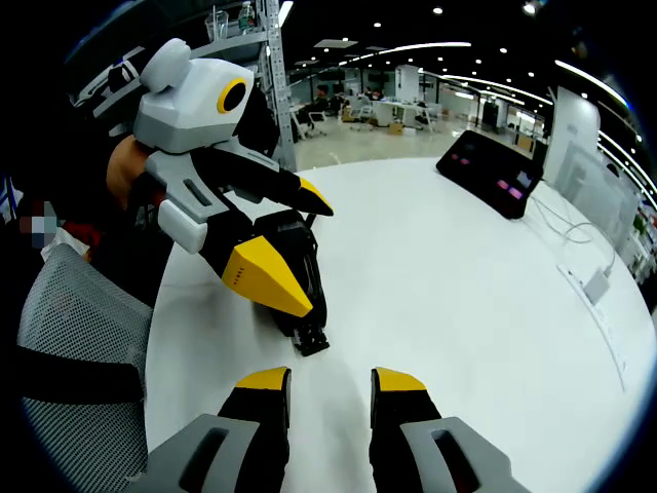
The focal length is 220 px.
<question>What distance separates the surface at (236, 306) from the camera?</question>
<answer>~0.214 m</answer>
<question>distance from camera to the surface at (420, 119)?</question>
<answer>~3.403 m</answer>
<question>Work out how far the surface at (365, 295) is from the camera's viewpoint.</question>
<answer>~0.208 m</answer>
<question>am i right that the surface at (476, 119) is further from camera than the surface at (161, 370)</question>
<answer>yep</answer>
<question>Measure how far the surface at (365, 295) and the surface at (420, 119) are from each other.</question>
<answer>~4.648 m</answer>
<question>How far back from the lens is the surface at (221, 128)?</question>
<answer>~0.116 m</answer>
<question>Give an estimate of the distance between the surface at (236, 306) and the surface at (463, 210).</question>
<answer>~0.363 m</answer>
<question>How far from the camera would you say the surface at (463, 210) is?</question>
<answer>~0.309 m</answer>
